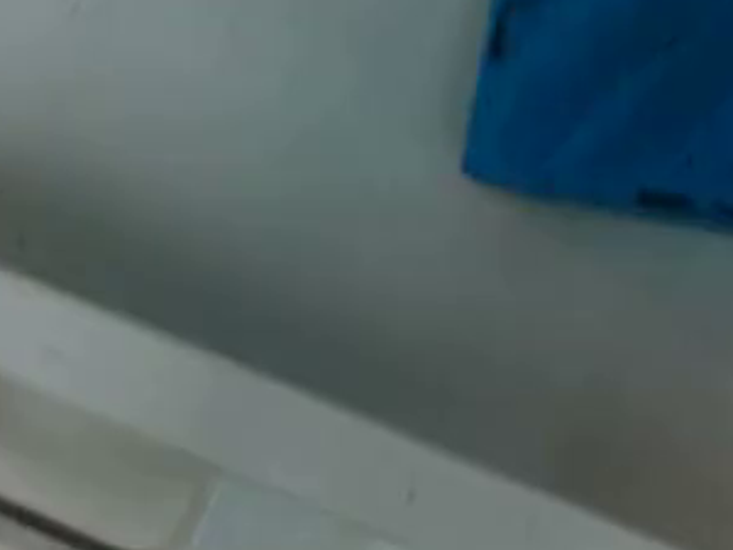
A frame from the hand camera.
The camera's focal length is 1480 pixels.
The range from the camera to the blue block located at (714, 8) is 18.6 cm.
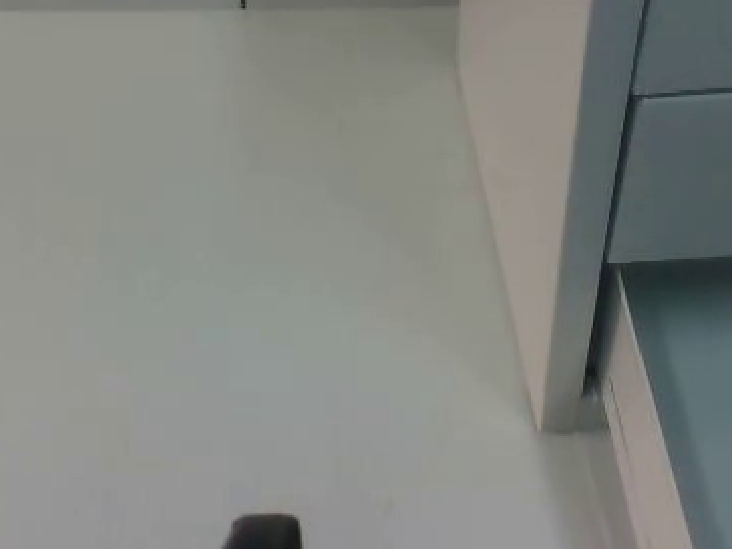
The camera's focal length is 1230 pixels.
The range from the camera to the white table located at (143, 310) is 56.6 cm.
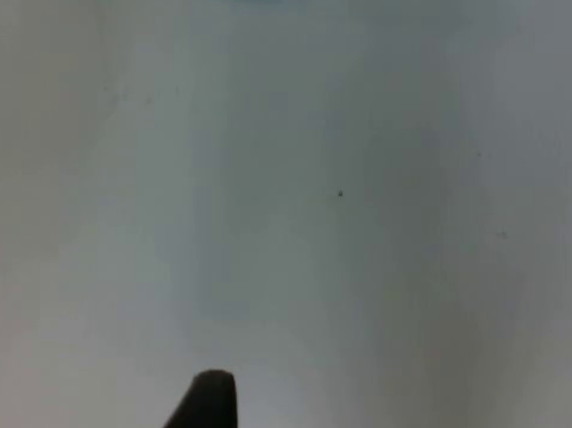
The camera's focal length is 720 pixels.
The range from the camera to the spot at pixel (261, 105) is 33.7 cm.
